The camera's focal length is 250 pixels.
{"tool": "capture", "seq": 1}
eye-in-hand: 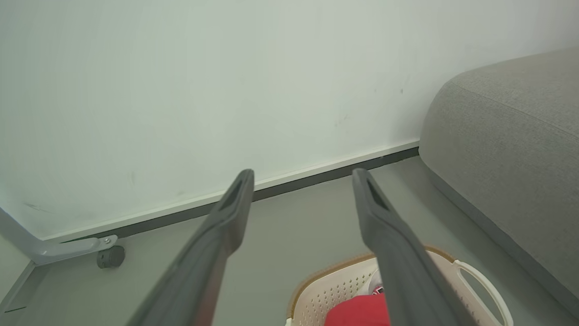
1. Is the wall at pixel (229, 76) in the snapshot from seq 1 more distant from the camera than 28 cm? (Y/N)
Y
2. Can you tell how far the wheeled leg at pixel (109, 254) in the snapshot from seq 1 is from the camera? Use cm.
62.3 cm
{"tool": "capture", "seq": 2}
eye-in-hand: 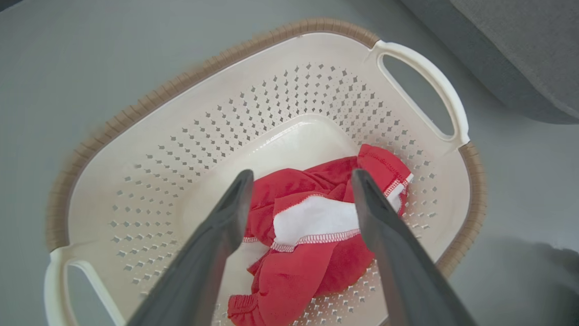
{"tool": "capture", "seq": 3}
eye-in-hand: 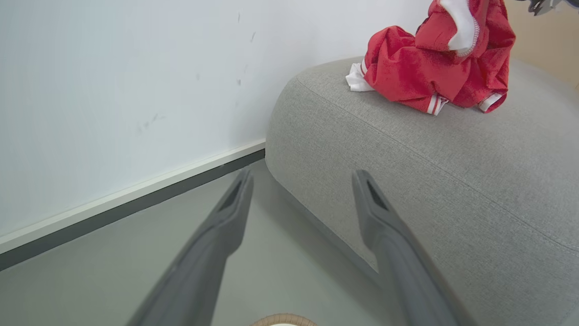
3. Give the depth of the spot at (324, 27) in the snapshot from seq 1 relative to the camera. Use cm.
56.5 cm
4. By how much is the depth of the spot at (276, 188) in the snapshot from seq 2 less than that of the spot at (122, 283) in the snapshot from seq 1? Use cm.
30.5 cm
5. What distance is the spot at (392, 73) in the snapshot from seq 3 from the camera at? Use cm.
35.3 cm
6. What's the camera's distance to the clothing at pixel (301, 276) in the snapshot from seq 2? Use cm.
21.3 cm
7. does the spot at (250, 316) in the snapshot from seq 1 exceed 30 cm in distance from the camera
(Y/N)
Y
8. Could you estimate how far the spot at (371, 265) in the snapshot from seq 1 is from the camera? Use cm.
42.3 cm
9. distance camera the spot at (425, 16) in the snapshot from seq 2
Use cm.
32.3 cm
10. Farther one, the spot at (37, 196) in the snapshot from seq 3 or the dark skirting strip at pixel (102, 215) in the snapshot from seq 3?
the dark skirting strip at pixel (102, 215) in the snapshot from seq 3
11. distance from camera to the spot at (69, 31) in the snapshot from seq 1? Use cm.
47.1 cm
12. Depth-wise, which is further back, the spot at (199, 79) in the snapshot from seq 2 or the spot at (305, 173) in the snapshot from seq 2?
the spot at (305, 173) in the snapshot from seq 2
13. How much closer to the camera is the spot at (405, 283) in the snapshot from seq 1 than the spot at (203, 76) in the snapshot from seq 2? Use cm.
14.2 cm
